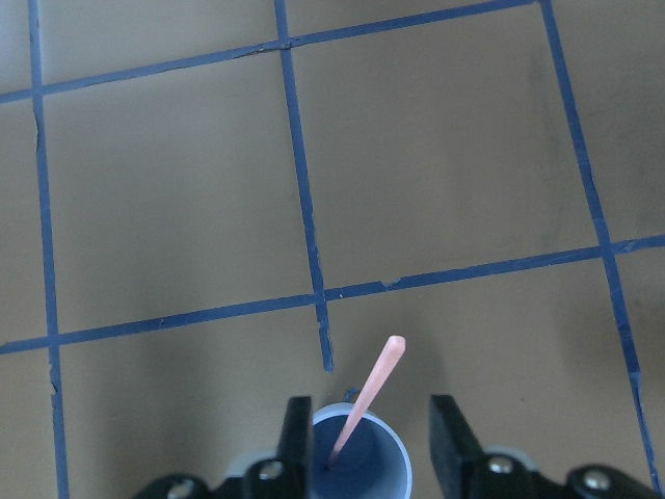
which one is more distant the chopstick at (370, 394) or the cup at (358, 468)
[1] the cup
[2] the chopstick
1
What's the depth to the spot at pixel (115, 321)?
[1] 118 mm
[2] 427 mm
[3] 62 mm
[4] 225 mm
2
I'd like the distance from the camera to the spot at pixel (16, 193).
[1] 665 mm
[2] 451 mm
2
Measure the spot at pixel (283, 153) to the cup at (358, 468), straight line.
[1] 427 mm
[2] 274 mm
2
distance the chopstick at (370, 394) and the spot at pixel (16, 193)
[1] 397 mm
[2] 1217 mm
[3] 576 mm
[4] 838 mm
1
